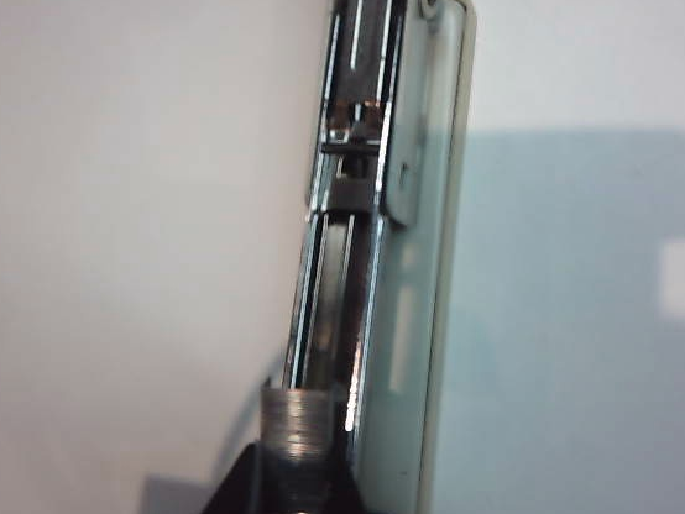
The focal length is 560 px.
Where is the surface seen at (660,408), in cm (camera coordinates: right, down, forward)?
(6.8, 3.2, 12.1)

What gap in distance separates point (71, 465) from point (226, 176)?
0.10 m

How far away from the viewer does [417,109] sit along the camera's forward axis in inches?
5.11

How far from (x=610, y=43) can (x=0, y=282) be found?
0.624 feet

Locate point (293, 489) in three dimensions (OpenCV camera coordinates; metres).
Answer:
(-0.009, 0.041, 0.100)

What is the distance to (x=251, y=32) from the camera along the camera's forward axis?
6.28 inches

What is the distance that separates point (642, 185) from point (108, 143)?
0.15 metres

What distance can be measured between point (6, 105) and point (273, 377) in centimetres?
13.2

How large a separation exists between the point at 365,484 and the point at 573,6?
0.12 m

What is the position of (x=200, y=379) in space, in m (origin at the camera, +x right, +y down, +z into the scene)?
(-0.039, 0.034, 0.158)

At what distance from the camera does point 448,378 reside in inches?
5.32

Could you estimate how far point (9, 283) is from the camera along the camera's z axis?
0.18m

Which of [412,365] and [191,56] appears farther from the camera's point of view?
[191,56]

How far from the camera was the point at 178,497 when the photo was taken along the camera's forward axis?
0.16 metres

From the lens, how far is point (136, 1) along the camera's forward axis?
0.17 m

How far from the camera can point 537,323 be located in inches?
5.09

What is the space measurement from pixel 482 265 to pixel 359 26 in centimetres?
6.1

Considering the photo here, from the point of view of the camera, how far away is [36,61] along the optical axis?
0.611ft

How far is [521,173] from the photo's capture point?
0.13 metres

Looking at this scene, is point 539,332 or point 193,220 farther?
point 193,220
